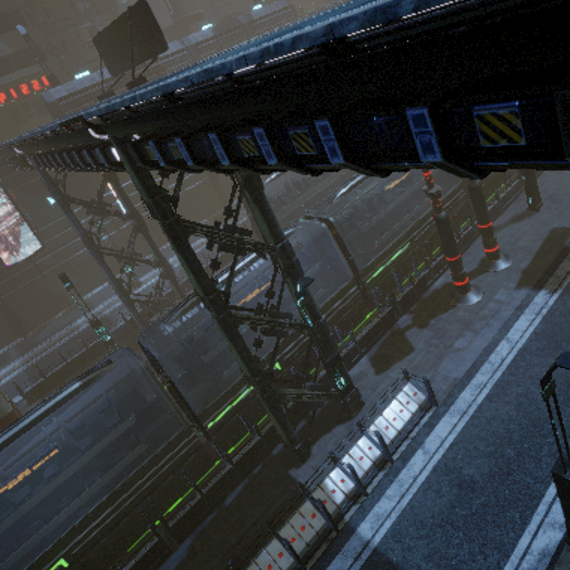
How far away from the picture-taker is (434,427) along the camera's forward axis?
15.1 metres

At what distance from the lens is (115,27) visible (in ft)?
67.7

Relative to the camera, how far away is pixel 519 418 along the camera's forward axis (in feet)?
46.1

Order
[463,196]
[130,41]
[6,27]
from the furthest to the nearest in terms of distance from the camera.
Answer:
[6,27] → [463,196] → [130,41]

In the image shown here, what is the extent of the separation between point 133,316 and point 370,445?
15.9 meters

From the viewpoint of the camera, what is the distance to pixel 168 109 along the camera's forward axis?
7.50 meters

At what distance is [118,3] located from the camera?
4567cm

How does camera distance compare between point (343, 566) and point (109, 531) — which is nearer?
point (343, 566)

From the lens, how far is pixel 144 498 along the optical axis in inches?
653

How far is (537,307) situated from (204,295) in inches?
473

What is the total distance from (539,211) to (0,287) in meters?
34.1

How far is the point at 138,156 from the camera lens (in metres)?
10.4

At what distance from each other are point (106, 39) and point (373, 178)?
16244mm

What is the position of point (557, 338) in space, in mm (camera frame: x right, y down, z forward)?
(9077, 1709, 15620)

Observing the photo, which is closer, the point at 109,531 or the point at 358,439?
the point at 358,439

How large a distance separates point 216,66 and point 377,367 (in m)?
15.1

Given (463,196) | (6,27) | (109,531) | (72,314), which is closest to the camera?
(109,531)

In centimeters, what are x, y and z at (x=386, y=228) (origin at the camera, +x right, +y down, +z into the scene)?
(525, -301, 2390)

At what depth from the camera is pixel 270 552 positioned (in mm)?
13615

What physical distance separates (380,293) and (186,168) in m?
12.4

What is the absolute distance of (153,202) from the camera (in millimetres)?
11826

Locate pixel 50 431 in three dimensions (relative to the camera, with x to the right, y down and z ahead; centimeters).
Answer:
(-1067, 646, 2426)
